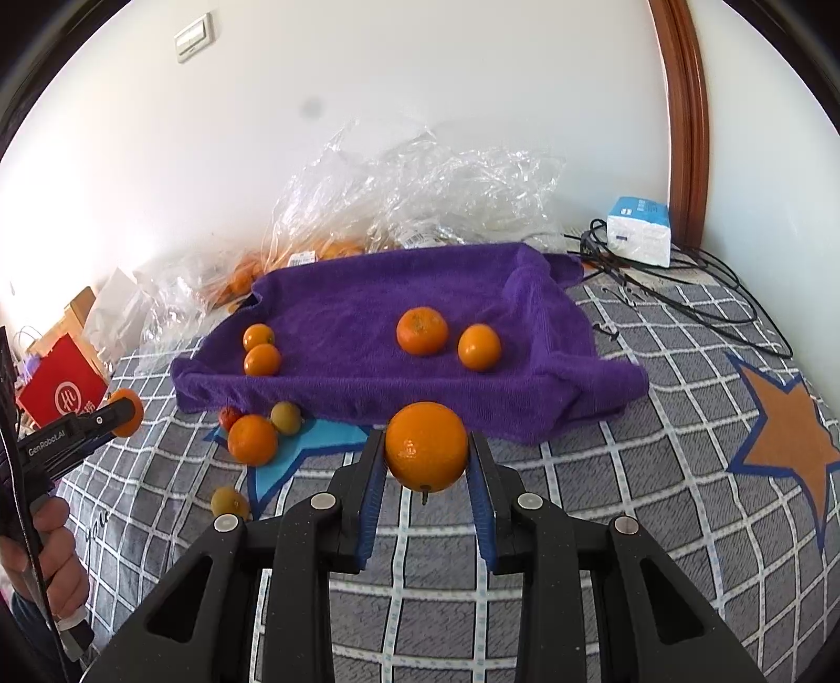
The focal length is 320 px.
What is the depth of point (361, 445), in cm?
21.3
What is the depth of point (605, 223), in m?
0.425
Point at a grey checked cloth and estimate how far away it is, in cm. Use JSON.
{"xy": [427, 615], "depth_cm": 12.2}
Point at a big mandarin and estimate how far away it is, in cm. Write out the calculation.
Pixel: (427, 449)
Endpoints: (399, 411), (453, 482)
Apparent size = sqrt((453 - 399)**2 + (482 - 411)**2) = 89 px
Real size ~ 3.1 cm
Distance from the camera = focal length * real size / apparent size = 320 * 3.1 / 89 = 11.1 cm
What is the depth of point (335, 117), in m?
0.380
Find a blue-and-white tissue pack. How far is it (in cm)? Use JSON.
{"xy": [637, 224], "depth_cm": 31.3}
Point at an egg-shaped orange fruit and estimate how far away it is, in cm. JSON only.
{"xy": [263, 359], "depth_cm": 25.9}
